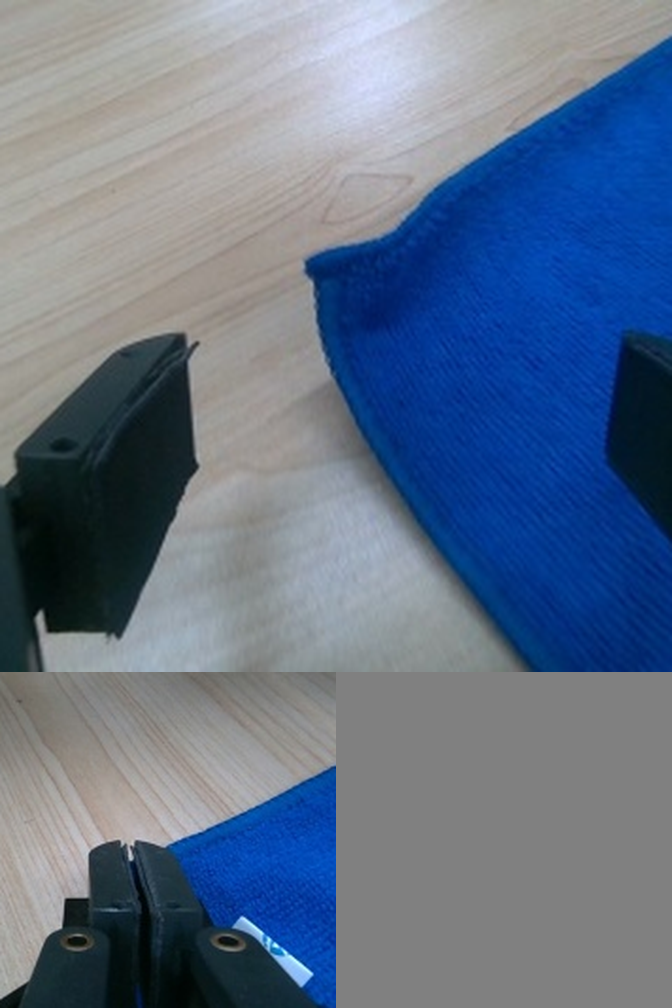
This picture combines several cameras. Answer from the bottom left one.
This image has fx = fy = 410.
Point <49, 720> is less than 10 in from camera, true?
Yes.

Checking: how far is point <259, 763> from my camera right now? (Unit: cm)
It's roughly 15.2 cm from the lens.

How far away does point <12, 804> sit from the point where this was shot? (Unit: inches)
I'd estimate 5.5 in.

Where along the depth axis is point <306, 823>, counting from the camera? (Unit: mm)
Roughly 138 mm from the viewpoint.

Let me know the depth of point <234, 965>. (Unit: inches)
About 2.6 in.

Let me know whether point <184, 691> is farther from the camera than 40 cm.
No.

